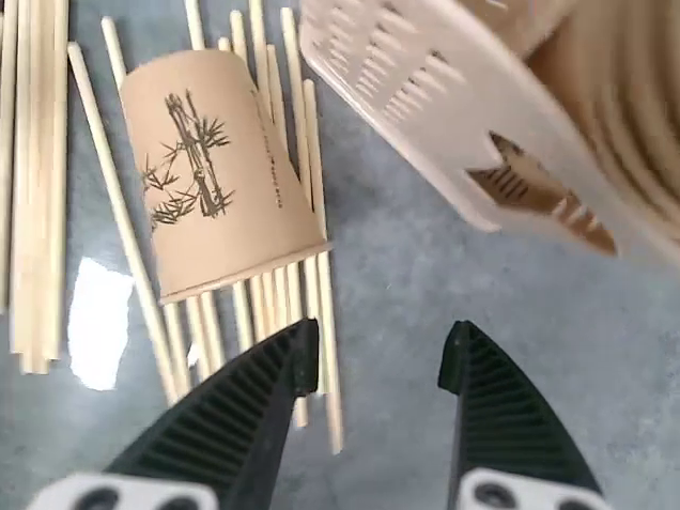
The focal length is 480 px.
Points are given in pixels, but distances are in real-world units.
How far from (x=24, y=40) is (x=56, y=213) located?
3.28 inches

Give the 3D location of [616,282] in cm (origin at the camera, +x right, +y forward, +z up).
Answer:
(15.1, 26.2, -1.5)

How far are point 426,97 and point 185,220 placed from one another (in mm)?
97

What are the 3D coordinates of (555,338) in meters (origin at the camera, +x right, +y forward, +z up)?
(0.119, 0.264, -0.046)

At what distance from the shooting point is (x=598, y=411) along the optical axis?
271 millimetres

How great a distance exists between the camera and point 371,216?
9.90 inches

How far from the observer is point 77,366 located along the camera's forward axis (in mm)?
255

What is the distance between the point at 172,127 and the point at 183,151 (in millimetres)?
11

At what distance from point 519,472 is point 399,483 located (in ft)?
0.699

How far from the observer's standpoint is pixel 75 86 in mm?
238

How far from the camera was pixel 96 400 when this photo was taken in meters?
0.257

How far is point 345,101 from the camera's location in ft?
0.798

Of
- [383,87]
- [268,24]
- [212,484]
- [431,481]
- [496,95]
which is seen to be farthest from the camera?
[431,481]

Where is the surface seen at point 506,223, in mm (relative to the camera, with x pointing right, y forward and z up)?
(73, 211, 14)

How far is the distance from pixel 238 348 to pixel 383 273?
8.6 cm

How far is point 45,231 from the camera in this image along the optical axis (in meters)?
0.243

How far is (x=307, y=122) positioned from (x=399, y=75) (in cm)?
10.1

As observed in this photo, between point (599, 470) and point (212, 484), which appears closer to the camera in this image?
point (212, 484)

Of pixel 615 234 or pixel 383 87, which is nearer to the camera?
pixel 615 234

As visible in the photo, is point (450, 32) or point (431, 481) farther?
point (431, 481)

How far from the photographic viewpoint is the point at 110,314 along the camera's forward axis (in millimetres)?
252

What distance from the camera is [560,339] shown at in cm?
26.4

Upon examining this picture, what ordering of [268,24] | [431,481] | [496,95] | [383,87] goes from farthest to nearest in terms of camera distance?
[431,481], [268,24], [383,87], [496,95]
